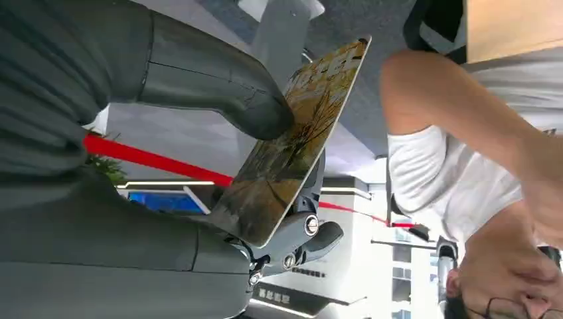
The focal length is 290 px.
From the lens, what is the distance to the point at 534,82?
0.529 meters

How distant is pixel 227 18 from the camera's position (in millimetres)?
1492

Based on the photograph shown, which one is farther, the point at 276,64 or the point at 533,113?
the point at 276,64

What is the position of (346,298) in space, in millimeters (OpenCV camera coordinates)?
(1026, 2195, 4563)

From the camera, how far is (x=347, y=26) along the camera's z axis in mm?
1447

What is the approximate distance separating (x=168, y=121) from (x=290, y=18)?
90.67 inches

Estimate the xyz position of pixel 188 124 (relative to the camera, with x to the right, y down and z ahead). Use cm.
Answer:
(-103.0, -40.5, 317.8)

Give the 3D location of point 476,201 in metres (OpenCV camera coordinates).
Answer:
(0.402, 0.084, 0.589)

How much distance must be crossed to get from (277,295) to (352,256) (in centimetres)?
150.9

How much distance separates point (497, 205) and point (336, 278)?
14.905ft

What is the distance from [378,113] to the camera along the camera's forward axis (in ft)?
8.052

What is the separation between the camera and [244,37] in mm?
1624

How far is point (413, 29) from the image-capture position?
73.6cm

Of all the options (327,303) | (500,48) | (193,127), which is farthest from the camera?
(327,303)

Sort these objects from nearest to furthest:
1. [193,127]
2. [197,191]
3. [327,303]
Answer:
[197,191] → [193,127] → [327,303]

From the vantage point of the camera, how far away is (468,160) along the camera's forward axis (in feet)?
1.896

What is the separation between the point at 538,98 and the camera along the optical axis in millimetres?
539

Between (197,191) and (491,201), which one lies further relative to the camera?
(197,191)

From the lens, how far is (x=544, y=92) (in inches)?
20.85

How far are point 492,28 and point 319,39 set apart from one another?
1317mm

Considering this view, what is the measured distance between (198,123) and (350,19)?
7.036ft

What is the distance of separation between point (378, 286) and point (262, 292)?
2044mm

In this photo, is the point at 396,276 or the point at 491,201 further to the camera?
the point at 396,276
